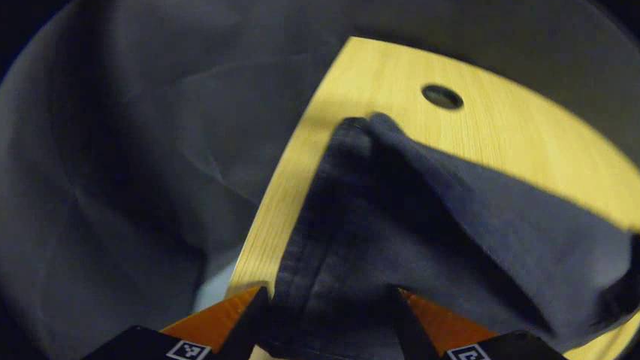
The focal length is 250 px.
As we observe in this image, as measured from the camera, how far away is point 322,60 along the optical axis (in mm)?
425

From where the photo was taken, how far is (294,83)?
1.641 feet

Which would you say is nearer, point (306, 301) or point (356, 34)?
point (306, 301)

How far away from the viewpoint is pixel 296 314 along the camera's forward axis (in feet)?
0.43

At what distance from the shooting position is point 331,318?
0.421 feet

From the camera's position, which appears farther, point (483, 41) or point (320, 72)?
point (320, 72)

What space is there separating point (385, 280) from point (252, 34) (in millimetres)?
494

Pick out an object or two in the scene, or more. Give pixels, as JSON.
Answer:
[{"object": "jeans", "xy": [422, 237]}]

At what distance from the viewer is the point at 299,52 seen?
414mm

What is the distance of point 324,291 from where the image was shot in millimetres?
139

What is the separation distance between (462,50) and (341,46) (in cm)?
21.3

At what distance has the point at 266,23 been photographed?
13.73 inches

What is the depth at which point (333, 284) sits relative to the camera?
0.464 ft

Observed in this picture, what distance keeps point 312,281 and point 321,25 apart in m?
0.43

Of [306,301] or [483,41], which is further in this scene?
[483,41]

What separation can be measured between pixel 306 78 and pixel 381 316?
504 millimetres

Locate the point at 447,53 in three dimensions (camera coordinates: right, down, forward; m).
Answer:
(0.206, -0.244, 0.307)

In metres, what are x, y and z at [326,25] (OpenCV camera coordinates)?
(0.007, -0.307, 0.337)
